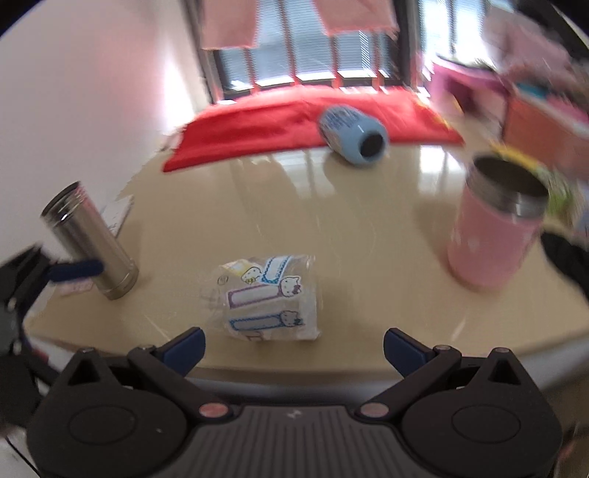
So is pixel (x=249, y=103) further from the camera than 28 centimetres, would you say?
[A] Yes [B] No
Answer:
A
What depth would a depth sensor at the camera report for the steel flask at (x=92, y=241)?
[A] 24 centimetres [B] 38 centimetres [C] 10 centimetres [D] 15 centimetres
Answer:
A
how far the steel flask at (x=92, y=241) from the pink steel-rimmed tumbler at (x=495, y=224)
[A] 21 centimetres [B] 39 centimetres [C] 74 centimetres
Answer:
B
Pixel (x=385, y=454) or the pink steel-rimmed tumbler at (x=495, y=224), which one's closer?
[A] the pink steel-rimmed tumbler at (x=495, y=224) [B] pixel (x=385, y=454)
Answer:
B
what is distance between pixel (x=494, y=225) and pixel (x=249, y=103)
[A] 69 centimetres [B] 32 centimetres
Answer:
A
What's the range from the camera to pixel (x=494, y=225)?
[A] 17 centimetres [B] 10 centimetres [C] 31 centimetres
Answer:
A
